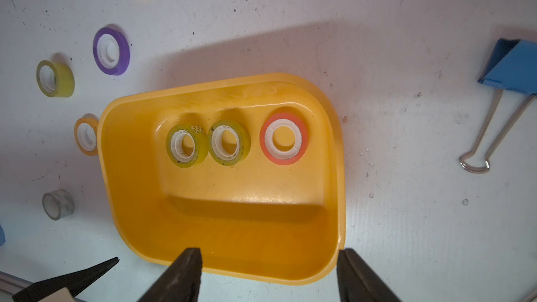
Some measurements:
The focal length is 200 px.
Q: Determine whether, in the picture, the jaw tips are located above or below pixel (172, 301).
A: Above.
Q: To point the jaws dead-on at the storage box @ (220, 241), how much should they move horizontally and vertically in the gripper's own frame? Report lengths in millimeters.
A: 64 millimeters to the left, 101 millimeters down.
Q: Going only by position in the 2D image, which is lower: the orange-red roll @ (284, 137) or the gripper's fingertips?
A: The gripper's fingertips.
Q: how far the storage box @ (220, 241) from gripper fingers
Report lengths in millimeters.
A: ~152 millimeters.
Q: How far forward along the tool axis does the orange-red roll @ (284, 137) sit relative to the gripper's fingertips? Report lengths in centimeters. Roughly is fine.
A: ~14 centimeters.
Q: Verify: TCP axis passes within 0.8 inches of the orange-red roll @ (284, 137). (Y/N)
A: Y.
